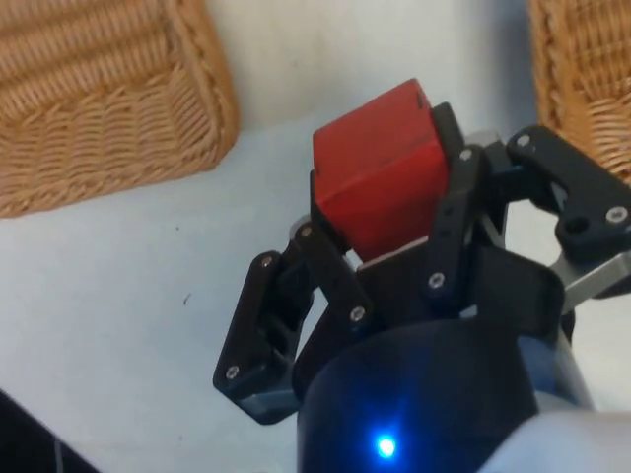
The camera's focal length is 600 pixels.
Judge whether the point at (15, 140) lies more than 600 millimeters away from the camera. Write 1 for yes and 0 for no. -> 0
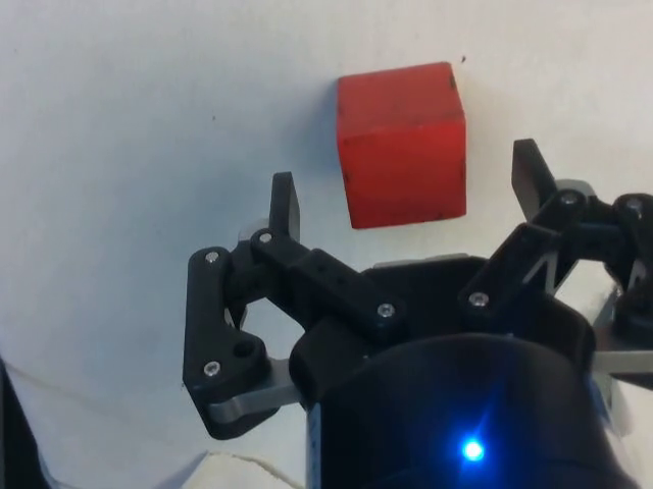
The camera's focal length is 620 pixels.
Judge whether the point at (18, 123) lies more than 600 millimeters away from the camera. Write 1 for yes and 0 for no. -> 0
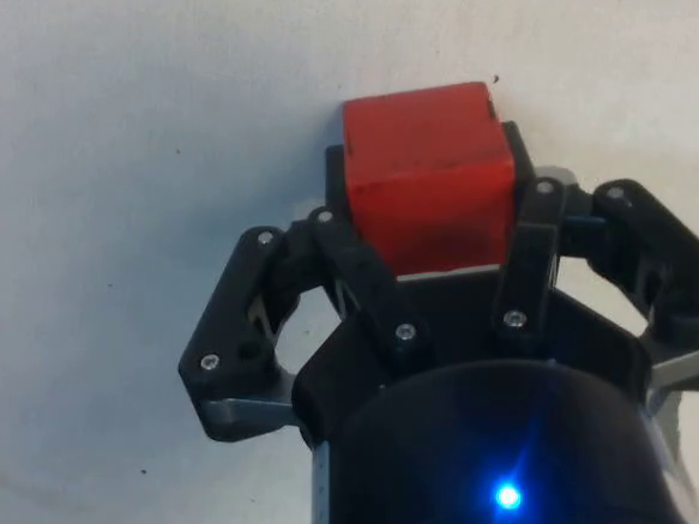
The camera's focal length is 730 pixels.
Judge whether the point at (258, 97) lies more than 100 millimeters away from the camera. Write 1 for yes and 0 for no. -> 1
